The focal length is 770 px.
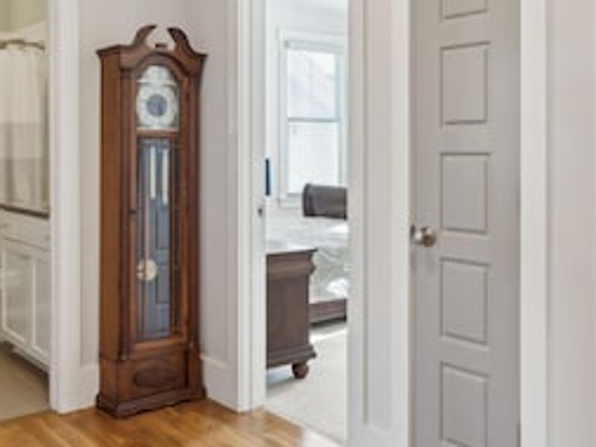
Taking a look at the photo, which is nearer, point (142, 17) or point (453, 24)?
point (453, 24)

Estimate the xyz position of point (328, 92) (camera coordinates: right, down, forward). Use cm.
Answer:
(29, -121, 704)

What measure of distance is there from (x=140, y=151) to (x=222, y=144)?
0.38 metres

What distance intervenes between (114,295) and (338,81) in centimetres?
400

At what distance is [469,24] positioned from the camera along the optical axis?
2.39m

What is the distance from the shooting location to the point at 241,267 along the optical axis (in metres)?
3.60

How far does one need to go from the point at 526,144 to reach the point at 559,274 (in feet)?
1.27

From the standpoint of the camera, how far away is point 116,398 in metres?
3.64

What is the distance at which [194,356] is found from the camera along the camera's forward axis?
385cm

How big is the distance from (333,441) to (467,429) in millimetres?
870

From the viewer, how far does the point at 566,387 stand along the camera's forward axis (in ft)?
7.27

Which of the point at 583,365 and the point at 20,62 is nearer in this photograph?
the point at 583,365

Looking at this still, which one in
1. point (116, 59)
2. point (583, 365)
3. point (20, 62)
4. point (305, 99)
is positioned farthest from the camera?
point (305, 99)

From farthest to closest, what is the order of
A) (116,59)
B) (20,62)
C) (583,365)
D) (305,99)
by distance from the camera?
(305,99) → (20,62) → (116,59) → (583,365)

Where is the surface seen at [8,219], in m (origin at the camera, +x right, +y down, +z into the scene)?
(-1.68, -0.04, 4.71)

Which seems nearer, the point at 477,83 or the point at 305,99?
the point at 477,83

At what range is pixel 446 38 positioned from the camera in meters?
2.48

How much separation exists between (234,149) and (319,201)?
9.34 feet

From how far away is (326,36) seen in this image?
6912mm

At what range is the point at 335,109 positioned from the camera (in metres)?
7.10

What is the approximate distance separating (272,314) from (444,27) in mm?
1981

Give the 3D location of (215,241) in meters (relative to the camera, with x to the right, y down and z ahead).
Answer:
(-0.38, 0.07, 3.74)

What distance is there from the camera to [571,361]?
219 cm
